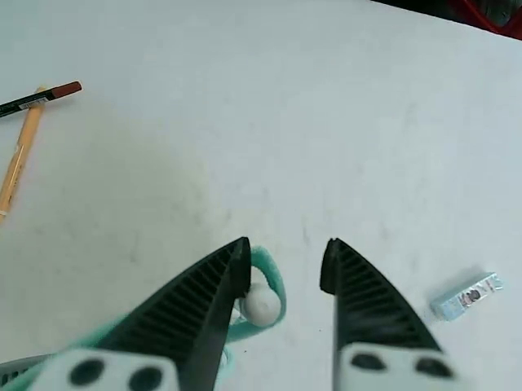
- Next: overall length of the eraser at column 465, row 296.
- 6.9 cm
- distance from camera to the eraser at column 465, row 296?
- 32.4 cm
